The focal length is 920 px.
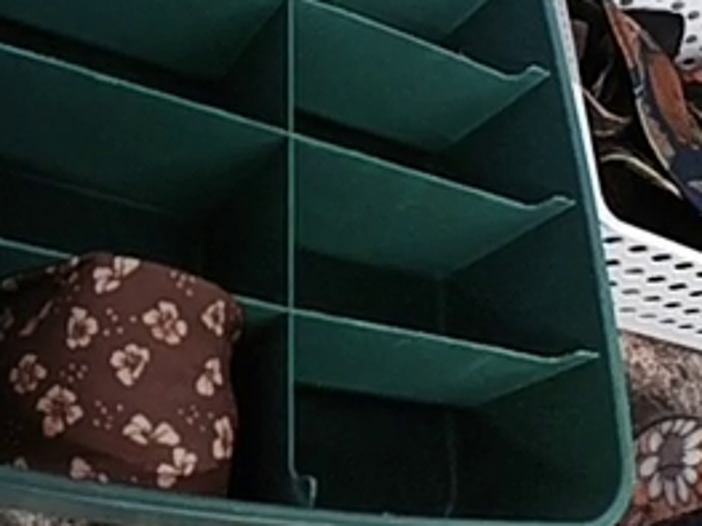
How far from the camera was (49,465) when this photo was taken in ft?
0.685

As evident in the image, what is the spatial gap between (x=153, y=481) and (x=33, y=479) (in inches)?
1.28

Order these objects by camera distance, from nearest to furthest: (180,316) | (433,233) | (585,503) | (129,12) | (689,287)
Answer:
(180,316) < (585,503) < (129,12) < (433,233) < (689,287)

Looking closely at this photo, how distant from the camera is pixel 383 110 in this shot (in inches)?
14.56

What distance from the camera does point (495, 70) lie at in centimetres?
35.4

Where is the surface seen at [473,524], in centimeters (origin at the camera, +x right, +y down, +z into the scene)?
(3.4, 7.2, 24.3)

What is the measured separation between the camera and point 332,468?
1.052 ft

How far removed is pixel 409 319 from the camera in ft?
1.200

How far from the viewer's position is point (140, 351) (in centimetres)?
21.9

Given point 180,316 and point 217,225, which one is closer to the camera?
point 180,316

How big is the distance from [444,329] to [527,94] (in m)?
0.101

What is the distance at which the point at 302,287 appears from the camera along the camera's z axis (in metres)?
0.344

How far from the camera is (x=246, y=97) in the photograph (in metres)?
0.320

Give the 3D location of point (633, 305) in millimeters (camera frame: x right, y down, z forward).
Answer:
(131, 21, 412)

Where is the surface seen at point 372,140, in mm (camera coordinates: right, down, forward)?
(9, -53, 392)

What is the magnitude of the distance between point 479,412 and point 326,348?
0.088m

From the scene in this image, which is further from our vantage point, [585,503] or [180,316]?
[585,503]

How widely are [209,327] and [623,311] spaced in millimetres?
245

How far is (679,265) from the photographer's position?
0.370 meters

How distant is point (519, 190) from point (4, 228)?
195 millimetres

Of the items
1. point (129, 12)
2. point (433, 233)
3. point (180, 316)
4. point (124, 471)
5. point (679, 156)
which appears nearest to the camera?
point (124, 471)

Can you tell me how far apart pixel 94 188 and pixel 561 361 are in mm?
170

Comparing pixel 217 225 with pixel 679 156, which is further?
pixel 679 156
